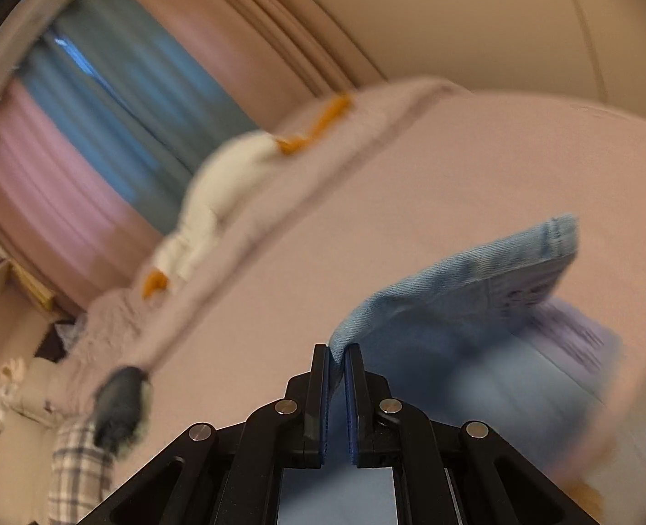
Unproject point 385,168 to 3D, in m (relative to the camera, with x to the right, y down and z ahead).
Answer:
(0.131, -0.201, 0.567)

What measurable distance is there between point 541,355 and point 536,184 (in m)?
0.23

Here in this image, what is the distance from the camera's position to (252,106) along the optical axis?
128.7 centimetres

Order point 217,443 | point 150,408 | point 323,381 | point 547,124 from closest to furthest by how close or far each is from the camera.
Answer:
1. point 217,443
2. point 323,381
3. point 547,124
4. point 150,408

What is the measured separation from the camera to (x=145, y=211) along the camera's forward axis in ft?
4.29

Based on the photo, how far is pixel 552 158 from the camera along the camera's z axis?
0.926 feet

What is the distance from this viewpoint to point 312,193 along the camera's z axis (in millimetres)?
670

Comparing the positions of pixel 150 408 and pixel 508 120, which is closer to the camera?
pixel 508 120

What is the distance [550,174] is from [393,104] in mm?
506

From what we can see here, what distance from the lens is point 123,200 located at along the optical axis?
1234 mm

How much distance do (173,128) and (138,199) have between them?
421 millimetres

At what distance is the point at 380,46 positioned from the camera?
1.14m

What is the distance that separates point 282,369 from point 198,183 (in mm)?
736

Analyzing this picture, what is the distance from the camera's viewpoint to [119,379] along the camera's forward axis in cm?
59.9

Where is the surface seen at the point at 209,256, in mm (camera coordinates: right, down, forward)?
(-316, -20, 738)

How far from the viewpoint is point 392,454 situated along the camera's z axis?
5.8cm

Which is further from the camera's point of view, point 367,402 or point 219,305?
point 219,305

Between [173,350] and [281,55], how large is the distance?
146.2 centimetres

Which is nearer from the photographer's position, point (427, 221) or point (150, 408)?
point (427, 221)

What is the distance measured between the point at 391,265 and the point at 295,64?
1390 mm

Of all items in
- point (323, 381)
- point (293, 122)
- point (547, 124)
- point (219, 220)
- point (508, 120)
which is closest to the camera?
point (323, 381)

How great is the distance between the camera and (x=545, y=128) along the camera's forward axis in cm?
32.0

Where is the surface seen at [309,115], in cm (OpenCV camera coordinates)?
(-6.2, -62.6, 107.8)
